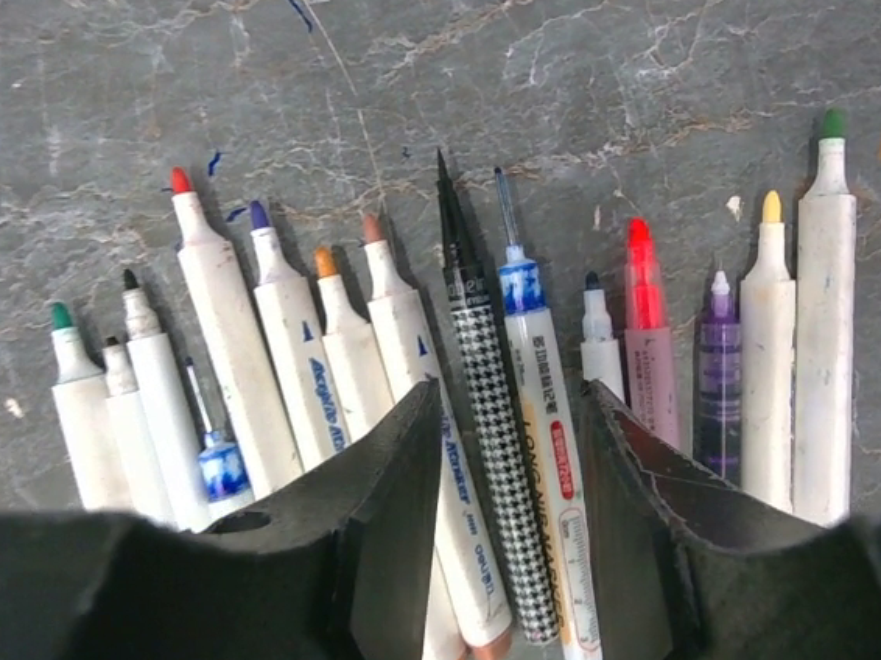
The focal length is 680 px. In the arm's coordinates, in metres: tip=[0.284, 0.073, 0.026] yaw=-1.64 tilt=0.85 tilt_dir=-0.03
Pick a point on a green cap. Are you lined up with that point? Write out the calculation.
Green cap: at (830, 133)
Spot straight below the gripper: (513, 386)
Gap right in the picture ~ 0.075 m
Gap up in the picture ~ 0.060 m
Picture right, in the arm's axes = (cos(yaw), sin(yaw)) = (cos(-1.64), sin(-1.64)) = (-0.069, -0.998)
Picture up, in the arm's axes = (-sin(yaw), cos(yaw)) = (0.998, -0.069)
Move = gap right * picture right + gap up * picture up = 0.075 * (-0.069, -0.998) + 0.060 * (0.998, -0.069) = (0.055, -0.079) m
New position = tip + move = (0.284, 0.073) + (0.055, -0.079) = (0.339, -0.006) m
Length of the move = sqrt(0.055**2 + (-0.079)**2) = 0.096 m
Lined up (within 0.02 m)? 0.096 >= 0.02, so no
